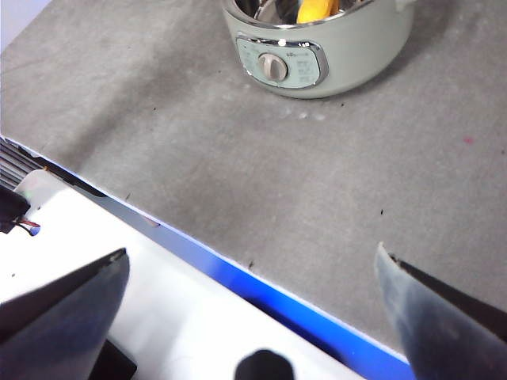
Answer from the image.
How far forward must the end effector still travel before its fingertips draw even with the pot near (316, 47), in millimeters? 312
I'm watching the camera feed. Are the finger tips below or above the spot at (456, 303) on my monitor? above
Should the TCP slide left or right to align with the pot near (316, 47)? right
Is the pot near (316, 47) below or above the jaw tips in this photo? above
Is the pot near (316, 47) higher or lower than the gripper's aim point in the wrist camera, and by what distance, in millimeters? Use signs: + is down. -75
